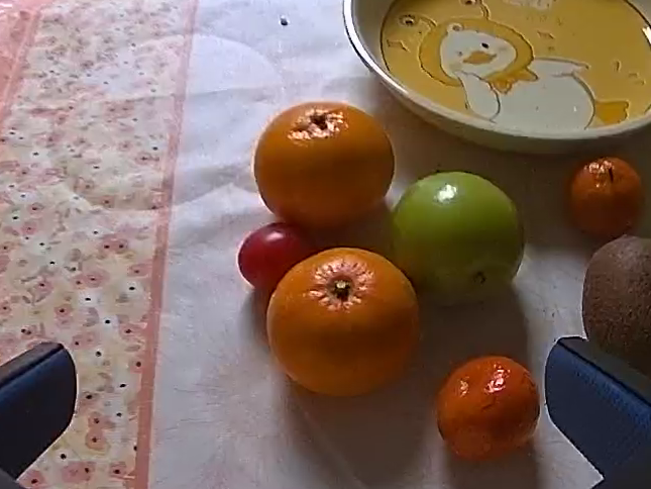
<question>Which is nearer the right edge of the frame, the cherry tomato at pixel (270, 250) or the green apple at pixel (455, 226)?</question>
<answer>the green apple</answer>
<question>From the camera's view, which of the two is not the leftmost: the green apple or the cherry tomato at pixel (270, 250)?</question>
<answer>the green apple</answer>
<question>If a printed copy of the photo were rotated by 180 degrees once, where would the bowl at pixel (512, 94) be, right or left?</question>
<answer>left</answer>
